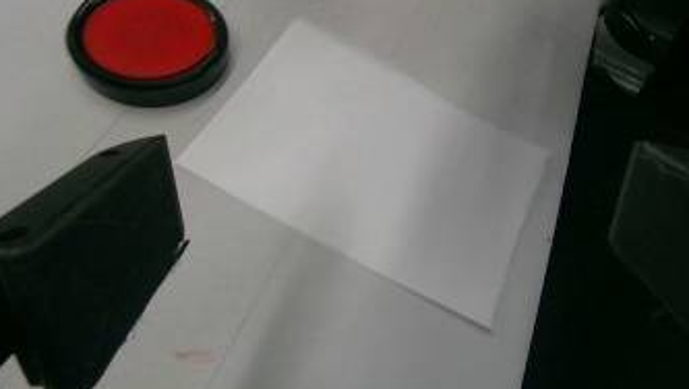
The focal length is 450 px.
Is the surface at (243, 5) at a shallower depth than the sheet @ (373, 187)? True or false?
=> False
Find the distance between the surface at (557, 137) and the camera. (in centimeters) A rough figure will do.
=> Approx. 24 centimeters
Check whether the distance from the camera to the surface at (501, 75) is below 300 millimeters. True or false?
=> True
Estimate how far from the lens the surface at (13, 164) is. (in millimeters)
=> Approx. 184 millimeters
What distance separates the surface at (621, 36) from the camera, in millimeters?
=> Approx. 714 millimeters
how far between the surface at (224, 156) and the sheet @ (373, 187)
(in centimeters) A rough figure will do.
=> Approx. 7 centimeters
